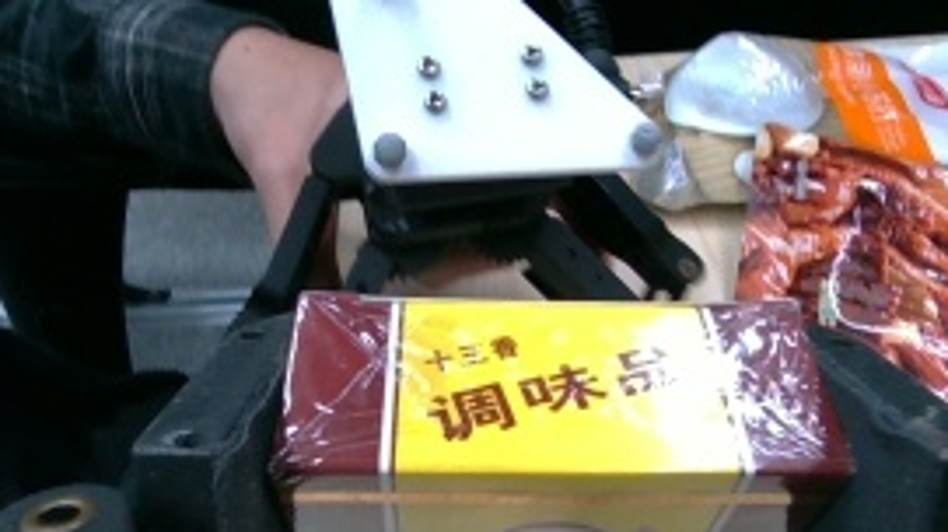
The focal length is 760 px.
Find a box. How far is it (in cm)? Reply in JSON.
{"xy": [561, 463], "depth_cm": 7.2}
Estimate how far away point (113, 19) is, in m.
0.281
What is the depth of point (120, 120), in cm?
29.3
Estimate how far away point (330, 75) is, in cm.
24.1
